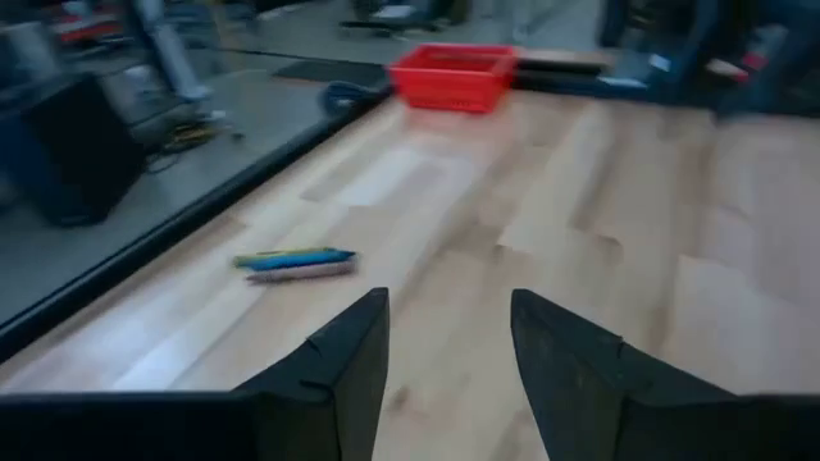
**Tell me the gap between the fingertips and the far-middle crayons at x=295, y=261. A rough figure will do. Answer in a sentence.**
The separation between the fingertips and the far-middle crayons at x=295, y=261 measures 259 mm.

